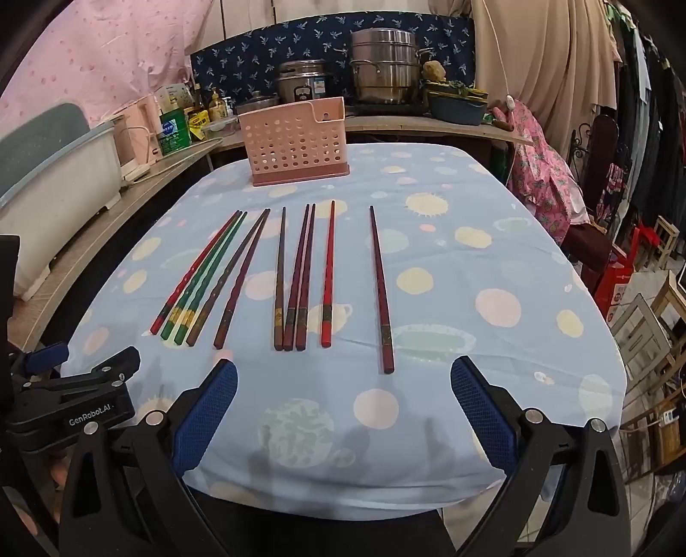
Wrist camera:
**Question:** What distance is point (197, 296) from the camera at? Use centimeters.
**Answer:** 25.3 centimeters

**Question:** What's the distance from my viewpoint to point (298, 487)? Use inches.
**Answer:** 5.0 inches

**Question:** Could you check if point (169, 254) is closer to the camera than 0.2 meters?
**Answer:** no

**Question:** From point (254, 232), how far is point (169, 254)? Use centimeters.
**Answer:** 14.1 centimeters

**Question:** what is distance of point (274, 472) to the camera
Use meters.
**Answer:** 0.134 meters

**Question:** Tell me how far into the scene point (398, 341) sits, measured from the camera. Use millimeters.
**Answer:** 199 millimeters

